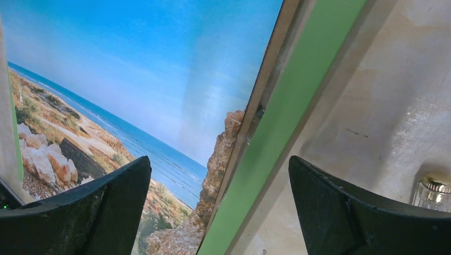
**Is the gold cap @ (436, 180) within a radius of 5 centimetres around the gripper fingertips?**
No.

